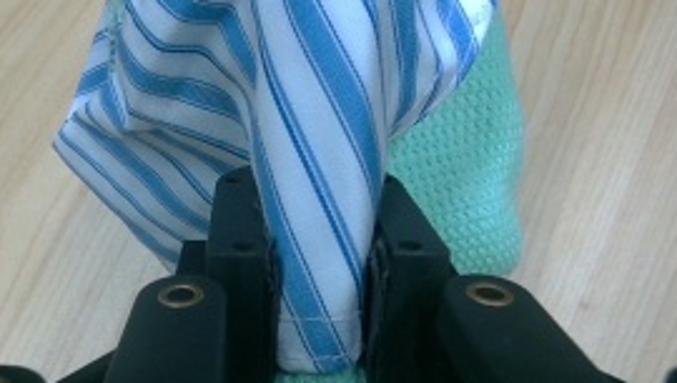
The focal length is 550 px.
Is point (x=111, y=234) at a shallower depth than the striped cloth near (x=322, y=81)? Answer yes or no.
no
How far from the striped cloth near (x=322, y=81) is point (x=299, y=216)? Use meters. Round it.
around 0.02 meters
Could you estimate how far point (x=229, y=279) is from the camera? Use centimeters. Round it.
around 8 centimeters
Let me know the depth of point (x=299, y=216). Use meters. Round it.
around 0.08 meters
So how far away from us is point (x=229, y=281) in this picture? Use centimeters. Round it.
around 8 centimeters
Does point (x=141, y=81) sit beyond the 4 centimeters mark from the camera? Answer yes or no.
yes
